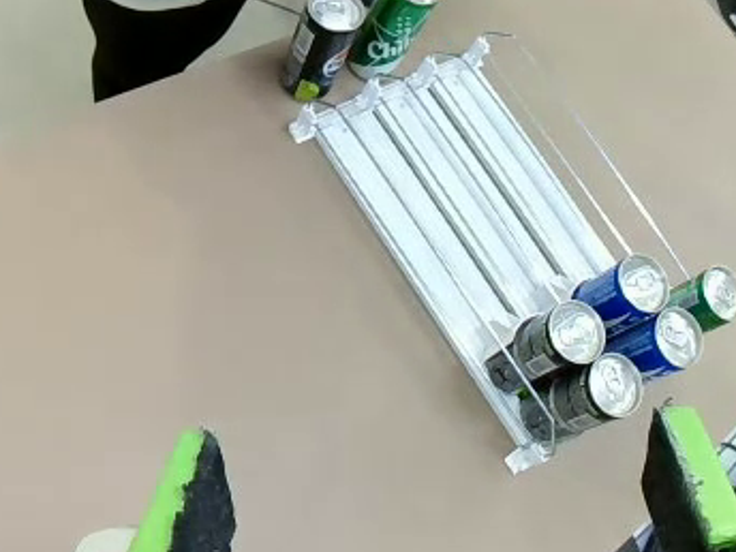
- I'd like the distance from the camera to pixel 39,163.
A. 623 mm
B. 137 mm
C. 292 mm
D. 1327 mm
- A
- I'd like the distance from the camera to pixel 165,407.
A. 1174 mm
B. 594 mm
C. 4584 mm
D. 2320 mm
- B
- I'd like the distance from the camera to pixel 362,542.
A. 410 mm
B. 277 mm
C. 608 mm
- C
- I'd like the distance from the camera to pixel 114,467.
A. 565 mm
B. 399 mm
- A
- I'd like the distance from the camera to pixel 285,366.
A. 988 mm
B. 2371 mm
C. 638 mm
D. 1531 mm
- C
- I'd like the distance from the camera to pixel 662,373.
A. 1115 mm
B. 612 mm
- B
- please estimate depth for pixel 390,67
A. 359 mm
B. 754 mm
- B
